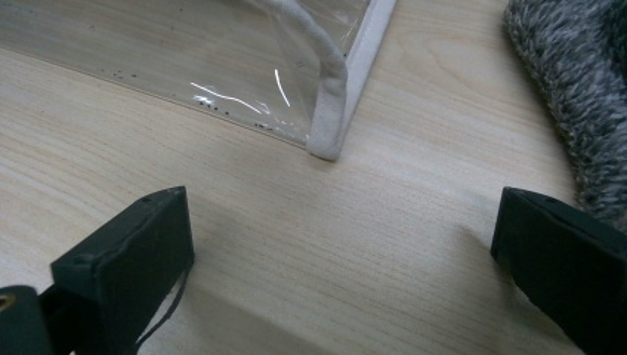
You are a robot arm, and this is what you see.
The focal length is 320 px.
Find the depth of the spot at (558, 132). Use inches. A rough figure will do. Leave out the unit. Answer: 5
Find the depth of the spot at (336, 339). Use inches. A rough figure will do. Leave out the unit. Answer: 3
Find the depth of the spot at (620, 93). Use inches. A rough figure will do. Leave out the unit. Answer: 4
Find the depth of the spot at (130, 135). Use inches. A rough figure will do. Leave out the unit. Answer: 5
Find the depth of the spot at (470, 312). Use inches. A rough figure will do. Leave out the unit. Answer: 4
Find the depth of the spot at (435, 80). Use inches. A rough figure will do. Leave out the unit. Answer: 5
